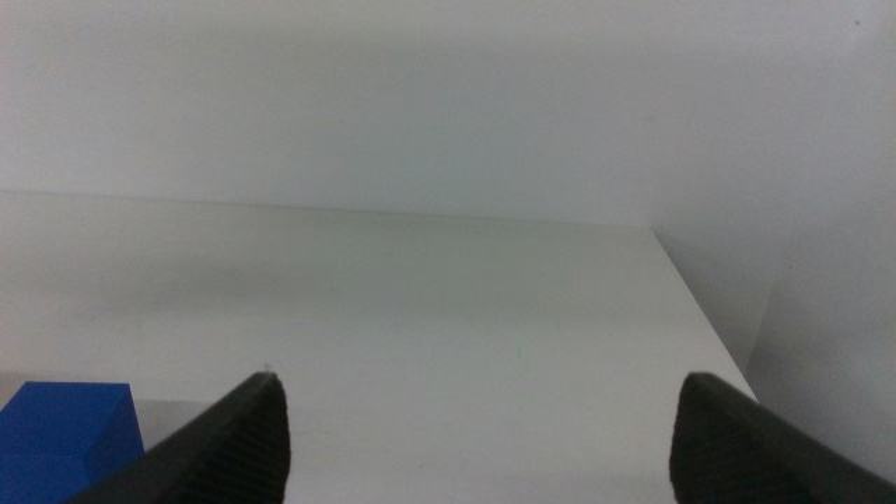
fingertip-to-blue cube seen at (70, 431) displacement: 6.8 inches to the left / 3.9 inches down / 5.2 inches forward.
